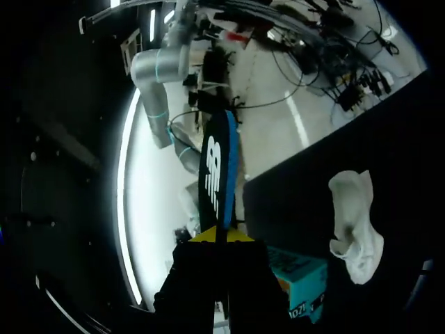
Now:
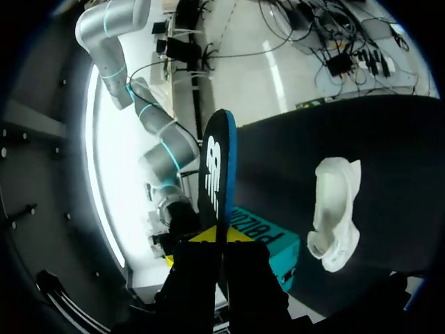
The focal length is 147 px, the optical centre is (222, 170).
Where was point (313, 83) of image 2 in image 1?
[329, 122]
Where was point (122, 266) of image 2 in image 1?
[137, 301]
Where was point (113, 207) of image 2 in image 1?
[138, 246]
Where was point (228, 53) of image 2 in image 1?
[253, 103]
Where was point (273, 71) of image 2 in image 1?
[295, 116]
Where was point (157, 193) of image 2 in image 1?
[192, 219]
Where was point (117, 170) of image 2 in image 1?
[147, 212]
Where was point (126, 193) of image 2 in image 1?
[153, 235]
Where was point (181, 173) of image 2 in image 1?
hidden
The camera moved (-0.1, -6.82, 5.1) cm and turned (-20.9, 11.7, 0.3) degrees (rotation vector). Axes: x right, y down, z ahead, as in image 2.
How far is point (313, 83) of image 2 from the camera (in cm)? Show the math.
In image 1: (329, 122)
Lens distortion: too large to triangulate
Depth by eye ≈ 84.2 cm
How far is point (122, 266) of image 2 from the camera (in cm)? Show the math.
In image 1: (137, 301)
Lens distortion: too large to triangulate
Depth by eye ≈ 218.3 cm
